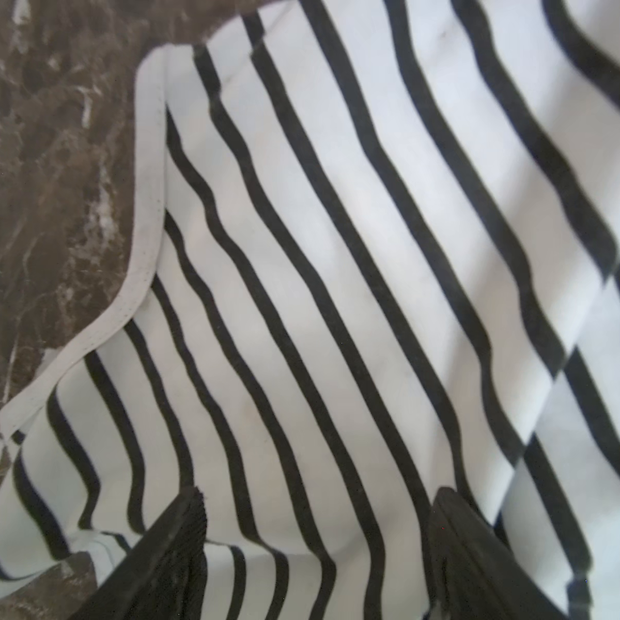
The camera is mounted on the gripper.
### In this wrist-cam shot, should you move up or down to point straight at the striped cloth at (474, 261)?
up

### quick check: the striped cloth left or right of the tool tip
right

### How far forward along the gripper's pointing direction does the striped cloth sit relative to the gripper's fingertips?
0.029 meters

